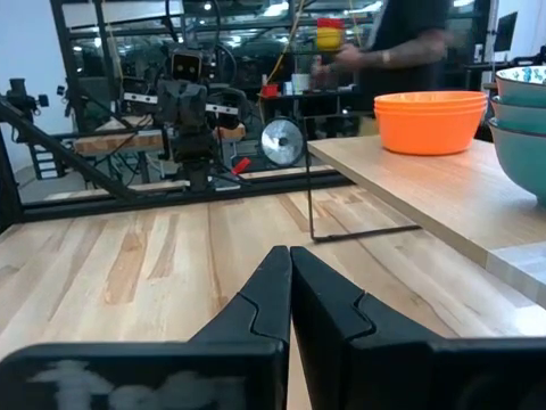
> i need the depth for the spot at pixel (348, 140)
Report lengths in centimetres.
It's about 51.7 centimetres away.
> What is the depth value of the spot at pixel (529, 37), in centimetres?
Its depth is about 405.3 centimetres.
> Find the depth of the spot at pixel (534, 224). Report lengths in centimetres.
23.1 centimetres from the camera.
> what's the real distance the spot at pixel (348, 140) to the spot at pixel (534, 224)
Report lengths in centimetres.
About 30.9 centimetres apart.
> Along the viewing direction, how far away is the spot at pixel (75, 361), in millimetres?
Approximately 33 millimetres.
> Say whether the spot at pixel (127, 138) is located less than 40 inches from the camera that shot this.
Nope
